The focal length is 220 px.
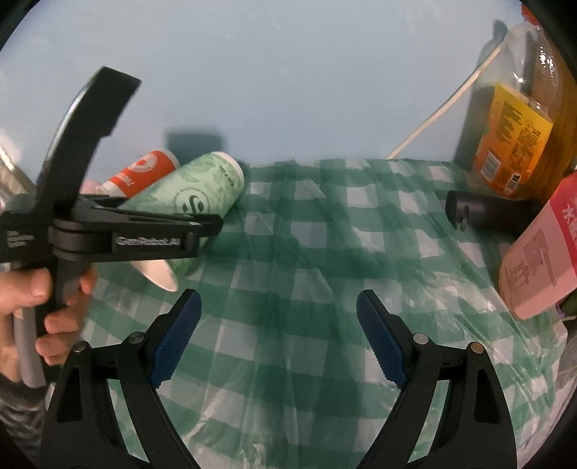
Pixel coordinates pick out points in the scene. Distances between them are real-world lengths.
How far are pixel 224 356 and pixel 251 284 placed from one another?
0.226 feet

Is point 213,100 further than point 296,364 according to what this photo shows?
Yes

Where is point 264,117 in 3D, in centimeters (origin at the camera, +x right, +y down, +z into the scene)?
(-1.8, -13.9, 23.8)

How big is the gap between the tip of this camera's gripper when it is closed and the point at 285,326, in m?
0.053

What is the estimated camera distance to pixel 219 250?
221 millimetres

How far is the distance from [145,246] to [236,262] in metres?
0.116

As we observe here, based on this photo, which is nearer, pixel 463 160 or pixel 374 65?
pixel 374 65

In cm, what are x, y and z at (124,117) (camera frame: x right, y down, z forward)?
(-22.6, -17.1, 23.1)

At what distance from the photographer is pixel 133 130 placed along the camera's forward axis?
0.253m

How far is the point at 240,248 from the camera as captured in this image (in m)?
0.218

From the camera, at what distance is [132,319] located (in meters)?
0.188

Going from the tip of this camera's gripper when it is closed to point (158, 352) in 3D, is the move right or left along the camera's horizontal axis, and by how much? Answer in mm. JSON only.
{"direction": "left", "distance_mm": 44}

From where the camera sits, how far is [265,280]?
0.635 feet

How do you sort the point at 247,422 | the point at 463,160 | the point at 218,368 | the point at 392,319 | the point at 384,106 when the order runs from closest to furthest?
the point at 392,319 < the point at 247,422 < the point at 218,368 < the point at 384,106 < the point at 463,160

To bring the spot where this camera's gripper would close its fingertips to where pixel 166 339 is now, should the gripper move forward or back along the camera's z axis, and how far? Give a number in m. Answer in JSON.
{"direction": "back", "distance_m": 0.060}

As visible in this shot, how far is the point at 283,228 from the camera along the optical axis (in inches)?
8.75

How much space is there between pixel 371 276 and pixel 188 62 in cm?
29.0

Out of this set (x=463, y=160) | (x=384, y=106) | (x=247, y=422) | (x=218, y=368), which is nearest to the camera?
(x=247, y=422)

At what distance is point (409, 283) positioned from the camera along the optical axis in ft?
0.535

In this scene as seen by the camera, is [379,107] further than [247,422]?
Yes

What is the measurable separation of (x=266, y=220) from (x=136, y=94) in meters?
0.245

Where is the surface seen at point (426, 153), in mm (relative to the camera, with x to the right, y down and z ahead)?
(196, -109, 236)

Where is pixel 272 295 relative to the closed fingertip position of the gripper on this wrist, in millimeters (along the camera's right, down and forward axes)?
(-7, 16, 55)

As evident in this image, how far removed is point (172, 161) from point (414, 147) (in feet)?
1.062

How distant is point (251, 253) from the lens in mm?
212

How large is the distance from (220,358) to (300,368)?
0.066 metres

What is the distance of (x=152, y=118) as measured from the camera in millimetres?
238
